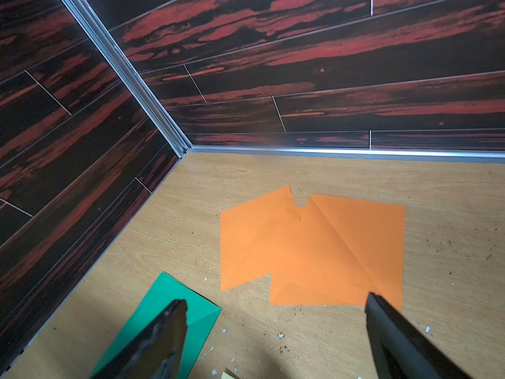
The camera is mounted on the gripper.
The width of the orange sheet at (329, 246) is 0.213 metres.
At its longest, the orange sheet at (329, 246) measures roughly 0.361 metres.
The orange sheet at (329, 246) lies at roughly 0.403 metres from the camera.
